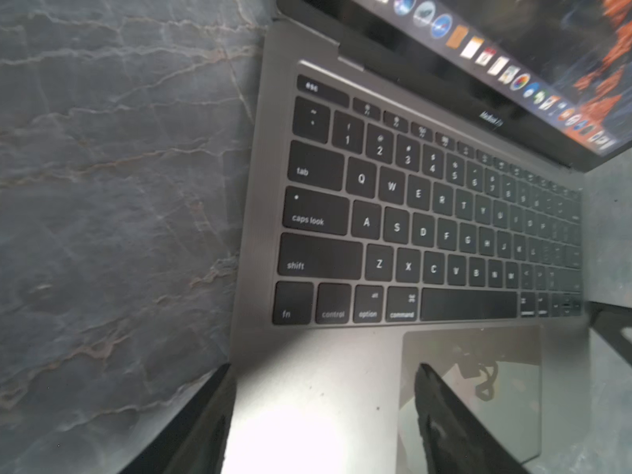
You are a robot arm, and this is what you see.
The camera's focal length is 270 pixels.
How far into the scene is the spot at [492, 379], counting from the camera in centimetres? 16.9 centimeters
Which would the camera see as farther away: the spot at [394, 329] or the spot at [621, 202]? the spot at [621, 202]
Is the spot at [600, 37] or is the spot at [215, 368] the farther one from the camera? the spot at [600, 37]
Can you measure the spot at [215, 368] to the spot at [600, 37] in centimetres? 24.2 centimeters
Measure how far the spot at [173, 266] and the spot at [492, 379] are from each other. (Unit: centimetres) 19.5 centimeters
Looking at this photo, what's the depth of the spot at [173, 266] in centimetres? 9.8 centimeters
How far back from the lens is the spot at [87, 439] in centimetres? 8.6 centimeters
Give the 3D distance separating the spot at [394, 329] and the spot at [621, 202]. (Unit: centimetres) 37.3 centimeters
